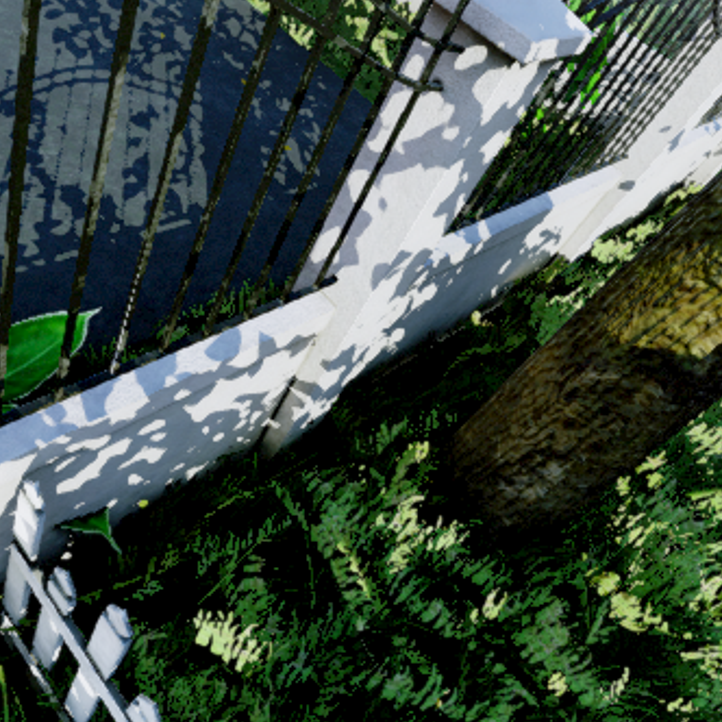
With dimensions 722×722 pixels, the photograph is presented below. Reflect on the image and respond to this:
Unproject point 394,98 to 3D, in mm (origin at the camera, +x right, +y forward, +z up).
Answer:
(103, 2501, 945)

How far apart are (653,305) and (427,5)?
1.59 meters

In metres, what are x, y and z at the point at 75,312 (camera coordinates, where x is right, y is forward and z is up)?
(-0.77, 1.77, 0.13)

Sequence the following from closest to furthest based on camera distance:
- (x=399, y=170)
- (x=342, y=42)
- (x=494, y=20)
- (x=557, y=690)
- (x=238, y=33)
(x=342, y=42) < (x=494, y=20) < (x=399, y=170) < (x=557, y=690) < (x=238, y=33)

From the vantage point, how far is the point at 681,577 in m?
3.82

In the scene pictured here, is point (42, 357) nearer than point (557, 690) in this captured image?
Yes

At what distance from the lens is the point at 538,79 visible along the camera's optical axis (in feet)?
8.10

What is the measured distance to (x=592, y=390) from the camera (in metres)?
3.15

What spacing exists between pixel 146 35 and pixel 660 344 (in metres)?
5.70

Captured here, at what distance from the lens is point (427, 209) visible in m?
2.63

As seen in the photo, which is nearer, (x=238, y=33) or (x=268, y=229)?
(x=268, y=229)

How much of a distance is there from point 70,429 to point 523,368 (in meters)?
2.18

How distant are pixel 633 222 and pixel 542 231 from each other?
3311 mm

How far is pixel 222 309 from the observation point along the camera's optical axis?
4352mm

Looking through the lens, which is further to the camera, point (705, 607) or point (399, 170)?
point (705, 607)

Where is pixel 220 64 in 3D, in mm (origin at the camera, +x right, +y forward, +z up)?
(-1419, 6658, 2950)

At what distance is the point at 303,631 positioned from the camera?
3.14m

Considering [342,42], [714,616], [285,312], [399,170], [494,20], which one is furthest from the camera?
[714,616]

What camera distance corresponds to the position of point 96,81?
560 centimetres

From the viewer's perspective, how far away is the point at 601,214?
560 cm

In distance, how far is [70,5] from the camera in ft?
20.5

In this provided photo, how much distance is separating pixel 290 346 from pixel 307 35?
5.94 metres

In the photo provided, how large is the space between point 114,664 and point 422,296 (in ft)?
8.54
